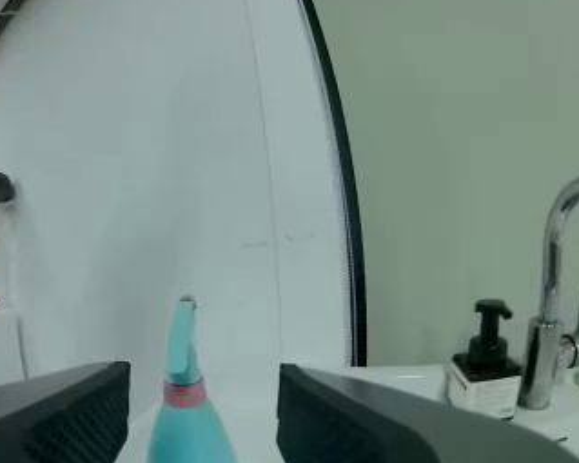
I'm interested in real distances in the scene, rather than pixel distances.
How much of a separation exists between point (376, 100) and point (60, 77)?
962mm

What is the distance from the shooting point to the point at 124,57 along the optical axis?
0.549m

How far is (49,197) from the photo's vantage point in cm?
61.1

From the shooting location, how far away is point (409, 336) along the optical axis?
513 mm

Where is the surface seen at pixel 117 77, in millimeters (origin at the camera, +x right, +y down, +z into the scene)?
(-417, -406, 551)

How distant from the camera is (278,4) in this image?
1.454ft

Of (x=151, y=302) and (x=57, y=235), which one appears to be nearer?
(x=151, y=302)

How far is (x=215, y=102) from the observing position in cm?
47.0

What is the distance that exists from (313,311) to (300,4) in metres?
0.556

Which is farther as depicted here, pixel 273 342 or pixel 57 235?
pixel 57 235

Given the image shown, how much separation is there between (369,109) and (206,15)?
400mm

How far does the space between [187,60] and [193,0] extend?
0.177m

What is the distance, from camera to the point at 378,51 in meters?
0.548

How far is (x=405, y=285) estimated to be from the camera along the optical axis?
522 millimetres

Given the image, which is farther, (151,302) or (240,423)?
(151,302)

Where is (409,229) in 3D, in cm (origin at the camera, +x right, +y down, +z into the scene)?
(22.7, -0.3, 52.6)

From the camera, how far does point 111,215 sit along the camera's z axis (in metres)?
0.530
